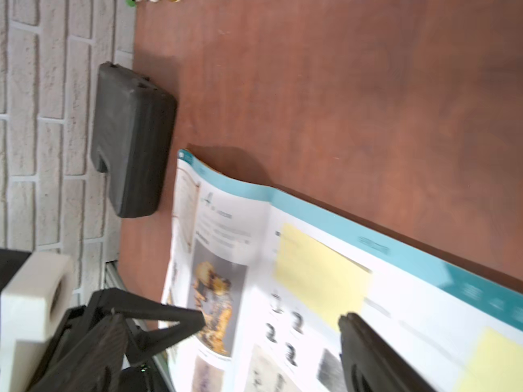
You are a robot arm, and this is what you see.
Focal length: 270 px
Left or right: which direction should I push the black case at column 136, row 109 to close its gap with the photo's centre line? Answer: Right
If the camera pans steadily, which direction, left or right, makes the black case at column 136, row 109 drop out of view soonest? Answer: Right
